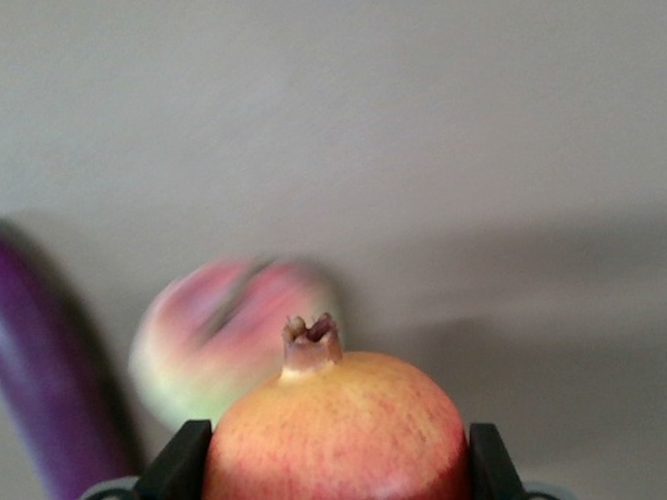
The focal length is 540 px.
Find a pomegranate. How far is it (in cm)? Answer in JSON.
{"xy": [338, 471], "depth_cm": 12.1}
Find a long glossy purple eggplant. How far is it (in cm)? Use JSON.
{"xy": [29, 343], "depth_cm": 25.7}
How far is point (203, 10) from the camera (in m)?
0.255
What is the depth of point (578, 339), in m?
0.255
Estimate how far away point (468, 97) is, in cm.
24.6
